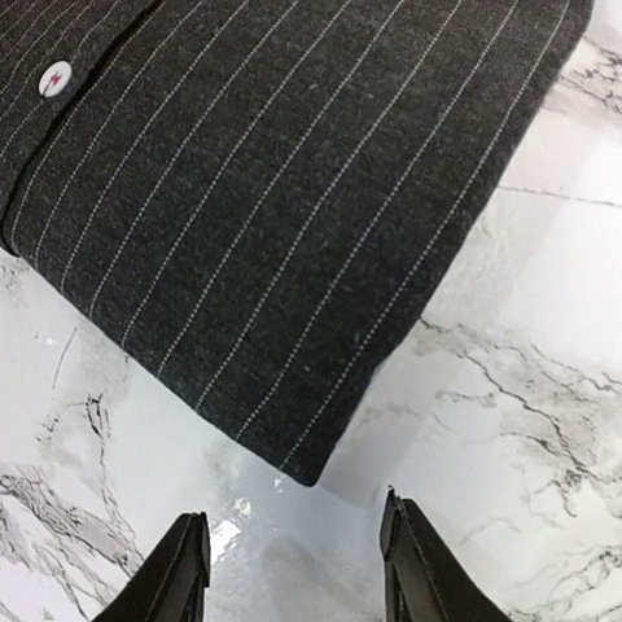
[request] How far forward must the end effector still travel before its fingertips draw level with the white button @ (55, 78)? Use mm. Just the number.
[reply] 59
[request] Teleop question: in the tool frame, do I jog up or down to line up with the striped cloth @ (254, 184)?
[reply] up
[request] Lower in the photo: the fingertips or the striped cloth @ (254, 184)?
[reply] the fingertips
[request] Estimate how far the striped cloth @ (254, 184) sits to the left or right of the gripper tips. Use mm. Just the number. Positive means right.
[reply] -6
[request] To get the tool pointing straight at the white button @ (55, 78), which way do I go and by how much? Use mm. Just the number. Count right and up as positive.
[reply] (-63, 100)
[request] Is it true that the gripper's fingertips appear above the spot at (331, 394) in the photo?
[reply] no
